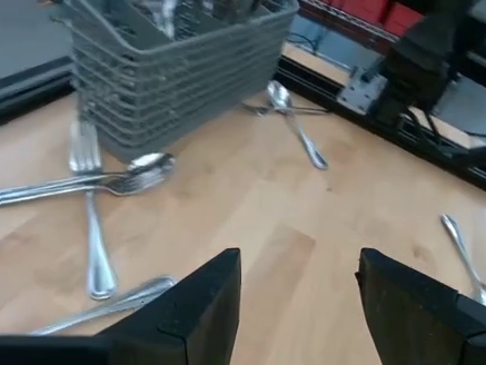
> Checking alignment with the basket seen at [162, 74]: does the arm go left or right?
Left, judging by the image.
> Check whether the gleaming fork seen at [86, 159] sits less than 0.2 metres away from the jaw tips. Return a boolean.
False
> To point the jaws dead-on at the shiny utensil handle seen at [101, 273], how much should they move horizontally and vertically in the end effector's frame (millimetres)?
You'd move 152 millimetres to the left and 101 millimetres down.
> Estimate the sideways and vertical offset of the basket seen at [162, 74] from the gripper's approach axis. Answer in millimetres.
In the tool frame, pointing the fingers straight at the basket seen at [162, 74] calls for a shift of 116 millimetres to the left and 55 millimetres up.
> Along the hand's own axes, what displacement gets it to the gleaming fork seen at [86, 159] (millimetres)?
The hand-frame displacement from the fingertips to the gleaming fork seen at [86, 159] is 199 millimetres to the left, 27 millimetres down and 262 millimetres forward.
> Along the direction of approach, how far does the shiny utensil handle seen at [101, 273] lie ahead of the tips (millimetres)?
Approx. 164 millimetres.
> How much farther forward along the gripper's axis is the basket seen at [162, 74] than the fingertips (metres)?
0.274 metres more.
